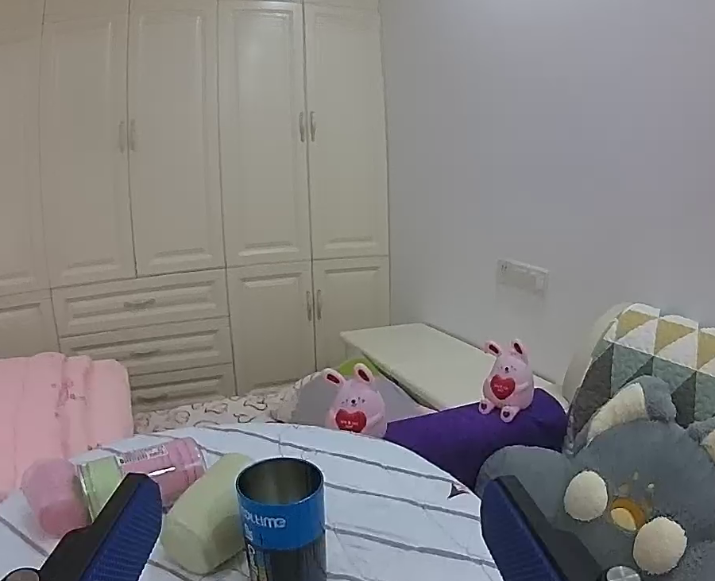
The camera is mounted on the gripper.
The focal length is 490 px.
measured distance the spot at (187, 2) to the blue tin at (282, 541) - 2.2 metres
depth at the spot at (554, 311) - 1.4 metres
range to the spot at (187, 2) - 1.8 metres
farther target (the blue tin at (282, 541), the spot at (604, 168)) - The spot at (604, 168)
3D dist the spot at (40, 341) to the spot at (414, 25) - 2.1 metres
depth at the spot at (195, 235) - 2.0 metres
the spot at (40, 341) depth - 1.8 metres
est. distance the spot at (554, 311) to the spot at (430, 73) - 1.1 metres
